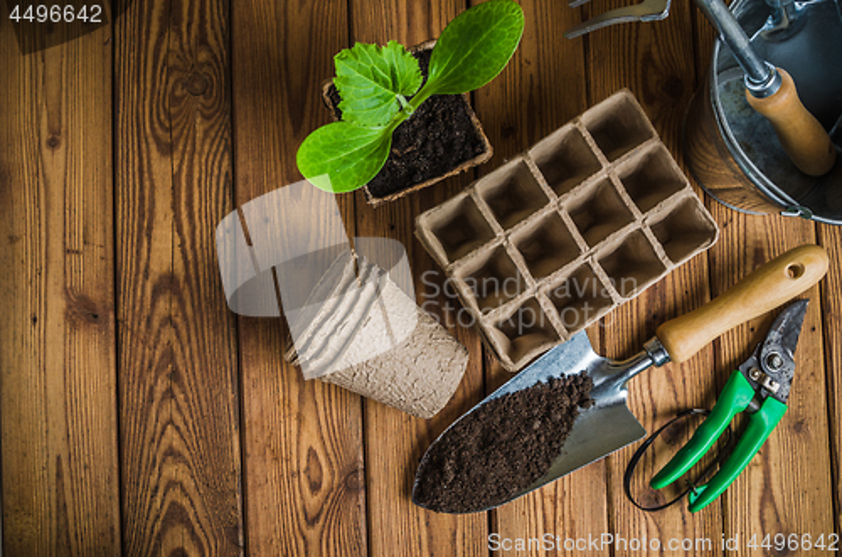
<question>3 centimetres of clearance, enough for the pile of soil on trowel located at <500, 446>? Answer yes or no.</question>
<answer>no</answer>
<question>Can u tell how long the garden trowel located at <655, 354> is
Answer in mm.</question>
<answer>It measures roughly 348 millimetres.</answer>
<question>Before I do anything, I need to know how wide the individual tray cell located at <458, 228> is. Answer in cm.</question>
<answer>4.4 centimetres</answer>
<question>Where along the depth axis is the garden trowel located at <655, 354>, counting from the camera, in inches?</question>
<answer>It's about 20.2 inches away.</answer>
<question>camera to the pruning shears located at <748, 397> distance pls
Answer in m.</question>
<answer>0.520 metres.</answer>
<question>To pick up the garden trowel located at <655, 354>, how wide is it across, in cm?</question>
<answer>I'd say 8.4 centimetres.</answer>
